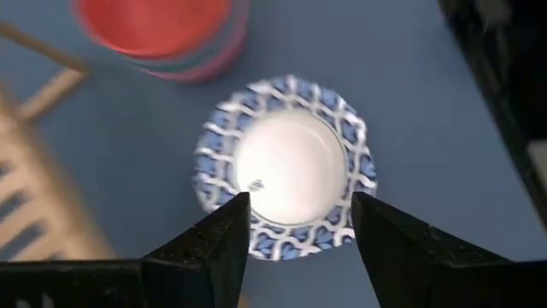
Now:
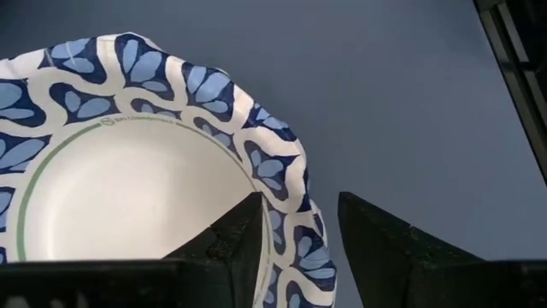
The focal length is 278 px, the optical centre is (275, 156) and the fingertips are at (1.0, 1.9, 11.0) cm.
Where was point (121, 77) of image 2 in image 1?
[293, 92]
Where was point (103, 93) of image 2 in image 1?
[281, 97]
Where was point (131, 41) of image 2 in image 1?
[298, 78]
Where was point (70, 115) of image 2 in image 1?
[268, 109]
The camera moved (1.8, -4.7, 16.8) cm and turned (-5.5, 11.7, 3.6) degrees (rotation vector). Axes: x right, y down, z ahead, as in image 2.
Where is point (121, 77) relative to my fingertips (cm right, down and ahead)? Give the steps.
Match in image 1: (293, 92)
Lens distortion: small
With the camera's turn undone = (293, 92) rotated by (5.5, -11.7, -3.6) degrees = (231, 63)
Parallax in x = 231 - 121 = 110 px
Pixels from centre = 231 - 275 = -44 px
Depth = (focal length * move right - pixels from centre * move ahead) / parallax = (278 * 1.8 - (-44) * 16.8) / 110 = (500.4 - (-739.2)) / 110 = 1239.6 / 110 = 11.3 cm
Right of the camera = (x - centre x) * depth / focal length = (121 - 275) * 11.3 / 278 = -6.3 cm
Down from the camera = (y - centre y) * depth / focal length = (77 - 156) * 11.3 / 278 = -3.2 cm
Offset = (right, down, depth) - fingertips = (-6.3, -3.2, 11.3) - (1.0, 1.9, 11.0) = (-7.3, -5.1, 0.3) cm
Is that point where the fingertips would close? no
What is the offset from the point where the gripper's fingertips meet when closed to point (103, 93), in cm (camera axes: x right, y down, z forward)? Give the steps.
Match in image 1: (281, 97)
Lens distortion: small
With the camera's turn undone = (281, 97) rotated by (5.5, -11.7, -3.6) degrees = (218, 69)
Parallax in x = 218 - 103 = 115 px
Pixels from centre = 218 - 275 = -57 px
Depth = (focal length * move right - pixels from centre * move ahead) / parallax = (278 * 1.8 - (-57) * 16.8) / 115 = (500.4 - (-957.6)) / 115 = 1458 / 115 = 12.7 cm
Right of the camera = (x - centre x) * depth / focal length = (103 - 275) * 12.7 / 278 = -7.9 cm
Down from the camera = (y - centre y) * depth / focal length = (93 - 156) * 12.7 / 278 = -2.9 cm
Offset = (right, down, depth) - fingertips = (-7.9, -2.9, 12.7) - (1.0, 1.9, 11.0) = (-8.9, -4.8, 1.7) cm
Is that point where the fingertips would close? no
